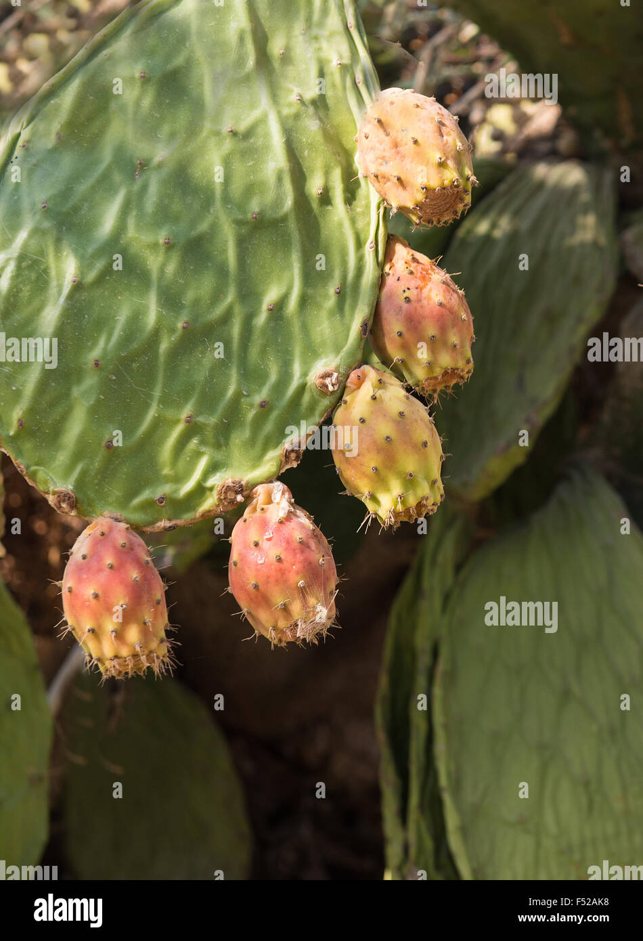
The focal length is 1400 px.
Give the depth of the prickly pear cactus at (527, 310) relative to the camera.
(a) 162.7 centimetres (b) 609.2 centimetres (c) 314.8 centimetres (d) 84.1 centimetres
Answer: d
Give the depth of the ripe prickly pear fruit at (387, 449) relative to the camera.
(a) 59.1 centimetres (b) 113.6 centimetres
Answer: a
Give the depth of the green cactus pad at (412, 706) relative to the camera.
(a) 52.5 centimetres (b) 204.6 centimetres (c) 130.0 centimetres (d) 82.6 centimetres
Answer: d
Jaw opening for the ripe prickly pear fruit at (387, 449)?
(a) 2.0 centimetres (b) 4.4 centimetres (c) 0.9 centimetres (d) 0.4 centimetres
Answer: b
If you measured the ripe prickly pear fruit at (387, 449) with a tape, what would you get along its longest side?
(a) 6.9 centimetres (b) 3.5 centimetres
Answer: a
